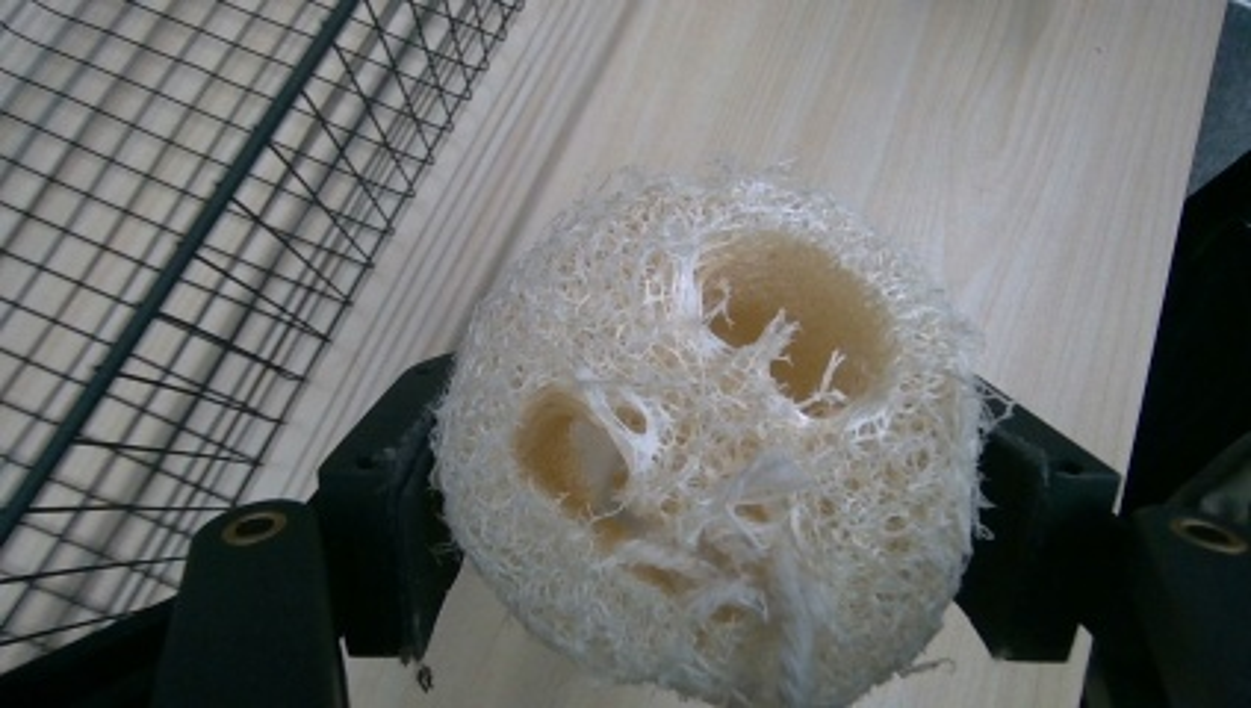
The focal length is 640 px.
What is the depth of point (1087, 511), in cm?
6.9
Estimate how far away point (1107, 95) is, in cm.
23.3
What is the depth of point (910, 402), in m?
0.07
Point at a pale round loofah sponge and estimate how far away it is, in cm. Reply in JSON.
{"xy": [709, 443], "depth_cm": 6.5}
